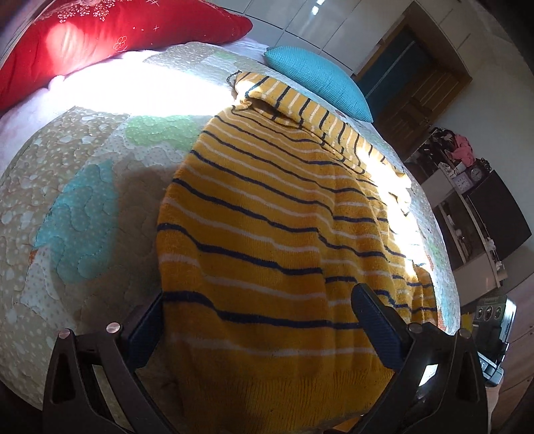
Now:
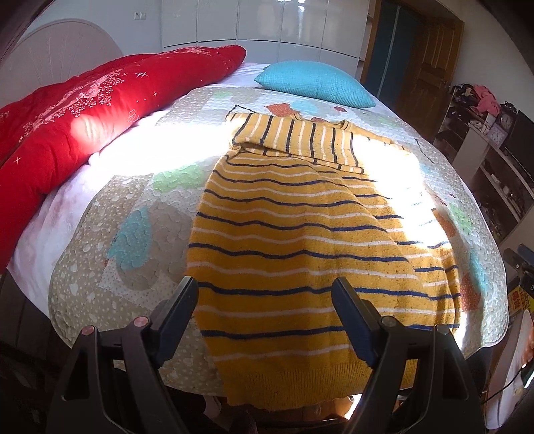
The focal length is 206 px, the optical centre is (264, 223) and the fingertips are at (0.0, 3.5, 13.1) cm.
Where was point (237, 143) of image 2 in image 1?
[250, 97]
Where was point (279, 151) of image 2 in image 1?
[291, 119]
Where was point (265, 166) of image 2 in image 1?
[274, 132]
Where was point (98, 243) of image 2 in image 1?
[25, 212]
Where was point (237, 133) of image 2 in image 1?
[252, 87]
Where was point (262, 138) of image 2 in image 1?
[277, 100]
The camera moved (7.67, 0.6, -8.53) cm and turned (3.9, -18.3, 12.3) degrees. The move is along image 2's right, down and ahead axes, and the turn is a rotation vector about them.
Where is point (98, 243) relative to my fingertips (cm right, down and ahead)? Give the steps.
Same point in image 1: (25, 212)
Lens distortion: too large to triangulate
Depth ≈ 19.6 cm
Right of the camera ≈ -20.9 cm
Down from the camera ≈ 2.5 cm
Offset = (right, down, depth) − fingertips = (-20.9, 2.5, 19.6) − (0.0, 3.5, 13.1) = (-20.9, -1.0, 6.5) cm
If I closed now, would that point be between the fingertips? no
